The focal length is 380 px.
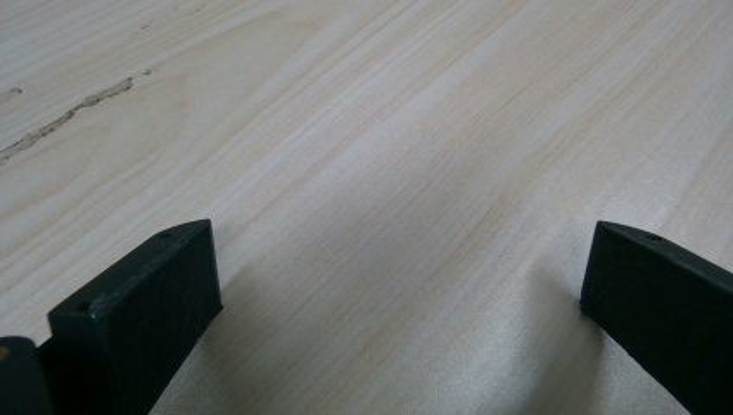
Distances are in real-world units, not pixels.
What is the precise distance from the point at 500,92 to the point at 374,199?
6.1 centimetres

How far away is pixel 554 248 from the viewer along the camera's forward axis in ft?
0.340

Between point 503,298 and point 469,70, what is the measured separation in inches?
3.21

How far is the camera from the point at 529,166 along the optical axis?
11.5 centimetres

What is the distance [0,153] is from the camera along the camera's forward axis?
0.118 meters

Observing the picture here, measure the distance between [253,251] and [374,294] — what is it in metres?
0.035

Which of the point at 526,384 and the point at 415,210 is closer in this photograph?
the point at 526,384

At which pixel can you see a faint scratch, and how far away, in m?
[70, 118], 0.124 m

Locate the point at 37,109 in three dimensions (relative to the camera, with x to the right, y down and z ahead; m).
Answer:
(-0.111, -0.033, 0.126)

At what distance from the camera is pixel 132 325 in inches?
2.30

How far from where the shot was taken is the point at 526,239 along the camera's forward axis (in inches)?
4.12

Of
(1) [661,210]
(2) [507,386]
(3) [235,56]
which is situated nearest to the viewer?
(2) [507,386]

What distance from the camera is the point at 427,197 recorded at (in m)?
0.111

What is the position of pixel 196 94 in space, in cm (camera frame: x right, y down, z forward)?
(-5.9, -3.9, 12.9)

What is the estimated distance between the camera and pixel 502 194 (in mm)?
111

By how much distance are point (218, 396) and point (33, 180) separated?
0.292 ft

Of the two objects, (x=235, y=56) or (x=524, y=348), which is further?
(x=235, y=56)

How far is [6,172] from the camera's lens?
0.115 m
